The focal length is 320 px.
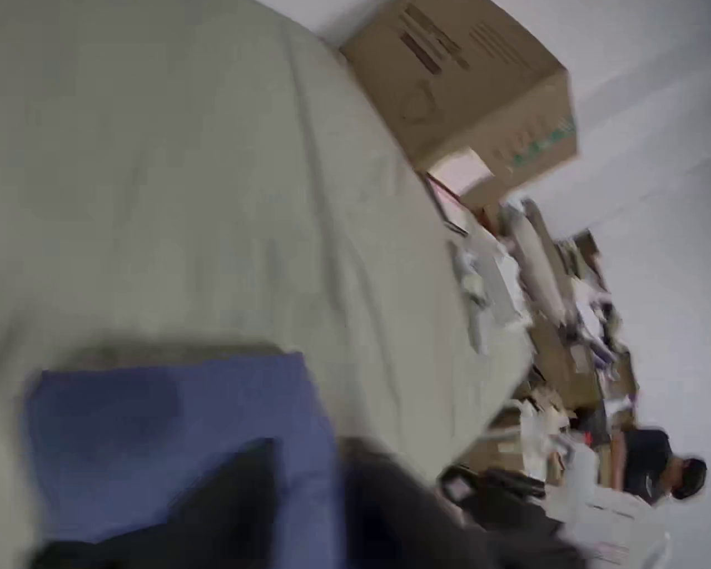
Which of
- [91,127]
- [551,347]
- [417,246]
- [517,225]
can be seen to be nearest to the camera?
[91,127]

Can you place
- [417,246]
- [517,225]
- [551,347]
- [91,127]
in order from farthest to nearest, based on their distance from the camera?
[551,347]
[517,225]
[417,246]
[91,127]

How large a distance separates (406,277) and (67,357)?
45.4 cm

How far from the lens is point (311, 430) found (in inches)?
8.79

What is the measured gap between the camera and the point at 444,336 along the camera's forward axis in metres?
0.535

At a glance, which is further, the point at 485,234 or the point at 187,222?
the point at 485,234

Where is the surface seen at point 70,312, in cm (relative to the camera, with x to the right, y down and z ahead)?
(-18.2, 1.4, 14.6)

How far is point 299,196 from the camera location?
379mm

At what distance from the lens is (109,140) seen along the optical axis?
0.207m

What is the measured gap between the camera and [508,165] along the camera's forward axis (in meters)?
0.885

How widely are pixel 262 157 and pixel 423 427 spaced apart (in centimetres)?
40.1

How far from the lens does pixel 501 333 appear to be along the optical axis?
84.6 cm

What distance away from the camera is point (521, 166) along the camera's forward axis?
2.948ft

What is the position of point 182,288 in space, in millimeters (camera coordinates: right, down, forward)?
(-132, 2, 218)

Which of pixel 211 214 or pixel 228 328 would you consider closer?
pixel 228 328

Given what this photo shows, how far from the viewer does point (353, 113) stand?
2.217ft

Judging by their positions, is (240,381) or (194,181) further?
(194,181)

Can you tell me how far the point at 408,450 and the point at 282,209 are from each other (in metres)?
0.319

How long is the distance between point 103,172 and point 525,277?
129.7cm

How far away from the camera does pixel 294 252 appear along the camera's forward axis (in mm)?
331

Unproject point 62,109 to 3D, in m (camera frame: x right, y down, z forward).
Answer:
(-0.258, -0.173, 0.174)

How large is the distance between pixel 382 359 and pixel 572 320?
1678mm

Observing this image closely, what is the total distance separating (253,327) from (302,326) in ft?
0.181
